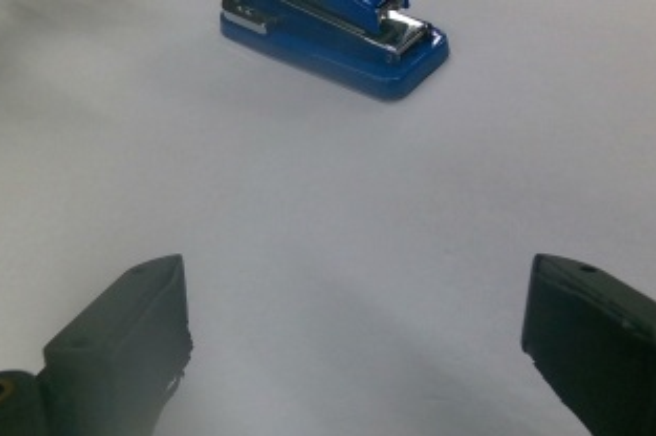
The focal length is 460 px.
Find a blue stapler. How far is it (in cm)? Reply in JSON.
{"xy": [348, 38], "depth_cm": 21.7}
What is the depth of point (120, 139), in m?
0.231
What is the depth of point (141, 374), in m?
0.073
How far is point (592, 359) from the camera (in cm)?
7.8
